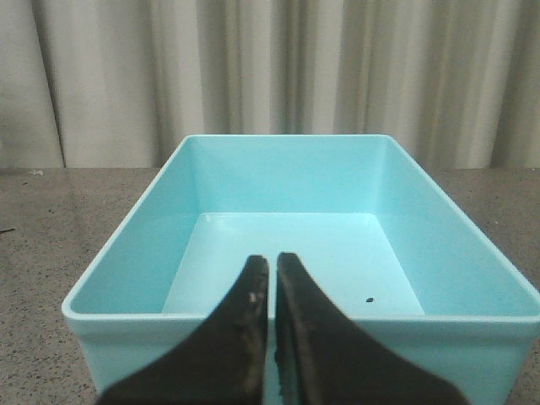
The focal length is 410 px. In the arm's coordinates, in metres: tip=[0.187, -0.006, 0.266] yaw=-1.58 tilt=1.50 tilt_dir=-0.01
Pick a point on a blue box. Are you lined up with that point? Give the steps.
Blue box: pixel (439, 254)
Spot straight below the gripper: below the picture
Offset right in the picture ≈ 0.137 m
Offset up in the picture ≈ 0.173 m
Picture right, in the arm's axes = (cos(yaw), sin(yaw)) = (cos(-1.58), sin(-1.58)) = (-0.009, -1.000)
Picture up, in the arm's axes = (-sin(yaw), cos(yaw)) = (1.000, -0.009)
Move = offset right × picture right + offset up × picture up = 0.137 × (-0.009, -1.000) + 0.173 × (1.000, -0.009) = (0.172, -0.139) m
Goal = tip + move = (0.187, -0.006) + (0.172, -0.139) = (0.359, -0.145) m
Distance to move = √(0.172² + (-0.139)²) = 0.221 m
Lined up (within 0.02 m)? 0.221 ≥ 0.02, so no
